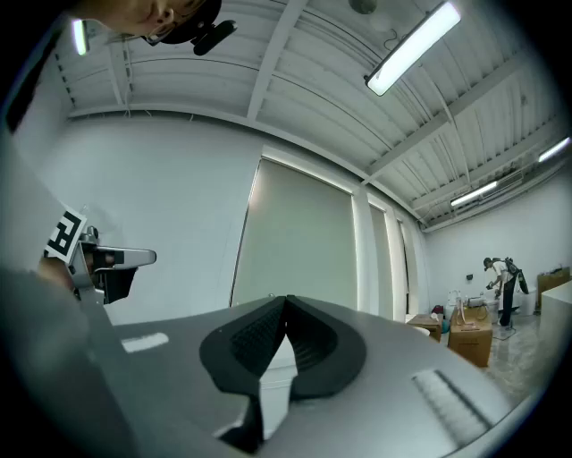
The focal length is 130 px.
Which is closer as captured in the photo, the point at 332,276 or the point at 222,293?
the point at 222,293

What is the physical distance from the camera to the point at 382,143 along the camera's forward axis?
1.493 metres

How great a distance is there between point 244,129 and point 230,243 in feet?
4.673

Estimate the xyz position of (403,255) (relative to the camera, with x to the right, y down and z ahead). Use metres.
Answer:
(2.245, 0.533, 2.101)

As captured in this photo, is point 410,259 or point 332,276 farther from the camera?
point 410,259

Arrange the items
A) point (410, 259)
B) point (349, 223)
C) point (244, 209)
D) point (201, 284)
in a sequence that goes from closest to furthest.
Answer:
point (201, 284), point (244, 209), point (349, 223), point (410, 259)

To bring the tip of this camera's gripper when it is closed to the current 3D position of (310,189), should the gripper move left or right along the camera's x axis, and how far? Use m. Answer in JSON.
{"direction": "right", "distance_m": 0.325}

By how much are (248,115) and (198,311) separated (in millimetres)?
1891

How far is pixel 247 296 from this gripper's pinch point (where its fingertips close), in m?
1.127

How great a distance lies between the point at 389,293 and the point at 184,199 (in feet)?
10.106

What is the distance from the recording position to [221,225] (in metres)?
1.027

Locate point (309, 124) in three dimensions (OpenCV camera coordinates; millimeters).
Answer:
(286, -1295, 1447)

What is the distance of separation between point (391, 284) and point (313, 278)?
5.648 feet

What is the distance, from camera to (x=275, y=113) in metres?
1.332

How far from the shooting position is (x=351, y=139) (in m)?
1.562

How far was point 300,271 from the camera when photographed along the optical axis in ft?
4.359

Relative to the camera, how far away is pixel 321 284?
54.39 inches

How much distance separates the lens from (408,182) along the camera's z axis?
202.8 cm

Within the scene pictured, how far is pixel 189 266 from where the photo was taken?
845 millimetres

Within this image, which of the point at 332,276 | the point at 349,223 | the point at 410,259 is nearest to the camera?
the point at 332,276

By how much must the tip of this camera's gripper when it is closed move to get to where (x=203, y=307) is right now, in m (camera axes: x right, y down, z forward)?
(-0.593, 0.519, 0.692)

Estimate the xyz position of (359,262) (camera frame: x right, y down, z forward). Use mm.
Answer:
(1004, 480, 1703)

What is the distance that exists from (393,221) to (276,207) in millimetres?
2378

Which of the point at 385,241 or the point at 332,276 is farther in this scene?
the point at 385,241

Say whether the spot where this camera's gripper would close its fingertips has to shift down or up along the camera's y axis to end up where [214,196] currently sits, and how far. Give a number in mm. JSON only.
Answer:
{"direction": "up", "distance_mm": 324}

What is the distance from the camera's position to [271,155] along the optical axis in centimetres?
157.0

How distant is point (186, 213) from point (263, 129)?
4.033ft
